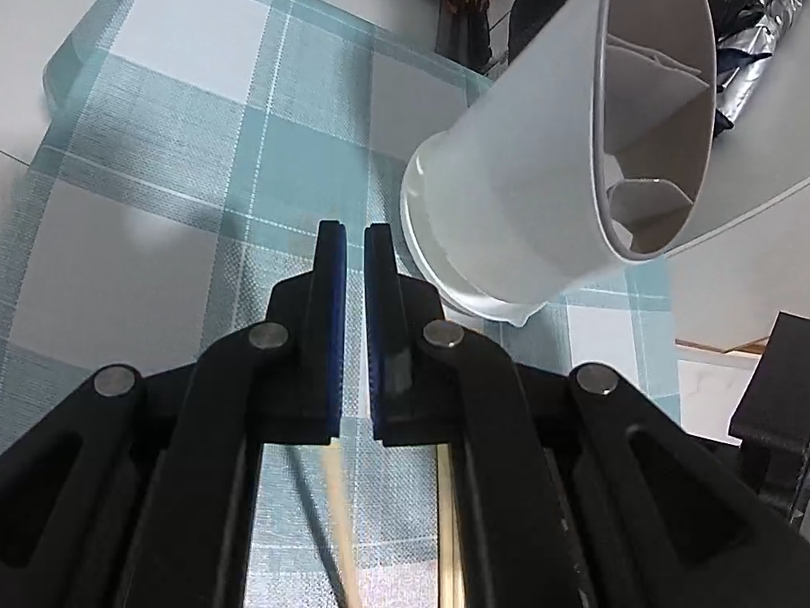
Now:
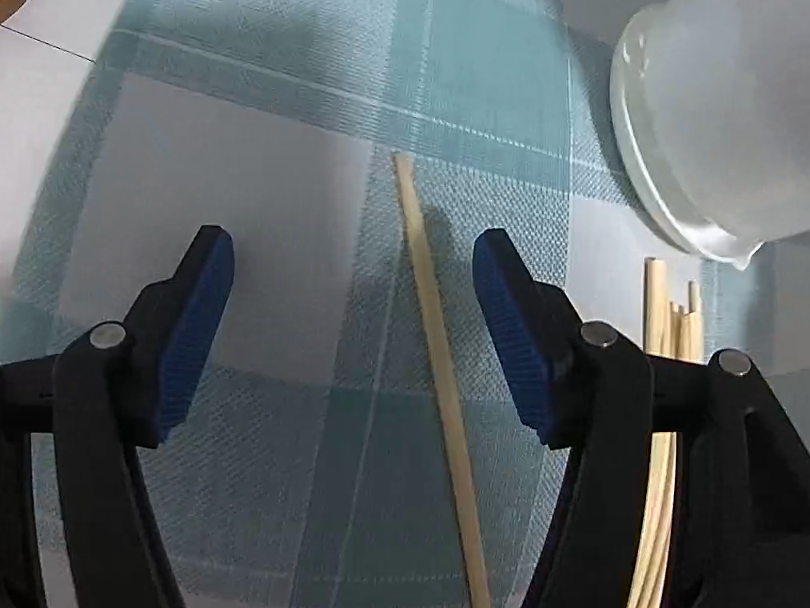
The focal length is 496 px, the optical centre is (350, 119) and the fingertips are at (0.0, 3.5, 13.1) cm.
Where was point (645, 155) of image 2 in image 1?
[423, 246]
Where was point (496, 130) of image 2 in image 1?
[309, 227]
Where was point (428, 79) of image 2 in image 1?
[258, 191]
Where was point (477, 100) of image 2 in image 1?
[295, 206]
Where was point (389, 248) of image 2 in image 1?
[228, 310]
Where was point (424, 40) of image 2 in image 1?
[257, 162]
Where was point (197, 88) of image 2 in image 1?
[100, 192]
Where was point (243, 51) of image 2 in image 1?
[128, 167]
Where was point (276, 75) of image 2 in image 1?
[150, 185]
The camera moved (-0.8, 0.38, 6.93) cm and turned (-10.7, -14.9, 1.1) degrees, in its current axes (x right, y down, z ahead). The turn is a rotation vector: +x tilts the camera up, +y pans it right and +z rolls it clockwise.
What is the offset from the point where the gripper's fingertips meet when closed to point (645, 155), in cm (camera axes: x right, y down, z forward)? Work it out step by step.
Match in image 1: (423, 246)
Lens distortion: too large to triangulate
Depth by eye ≈ 15.2 cm
Right of the camera ≈ 10.4 cm
Down from the camera ≈ 1.3 cm
From the fingertips = (right, down, depth) - fingertips = (10.4, 1.3, 15.2) - (0.0, 3.5, 13.1) = (10.4, -2.2, 2.1) cm
Would closing now pinch that exact spot? no
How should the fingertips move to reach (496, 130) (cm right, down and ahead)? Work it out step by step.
Match in image 1: (309, 227)
Lens distortion: too large to triangulate
Depth by eye ≈ 15.7 cm
Right of the camera ≈ 4.8 cm
Down from the camera ≈ 0.3 cm
From the fingertips = (right, down, depth) - fingertips = (4.8, 0.3, 15.7) - (0.0, 3.5, 13.1) = (4.8, -3.2, 2.6) cm
Would closing now pinch that exact spot? no
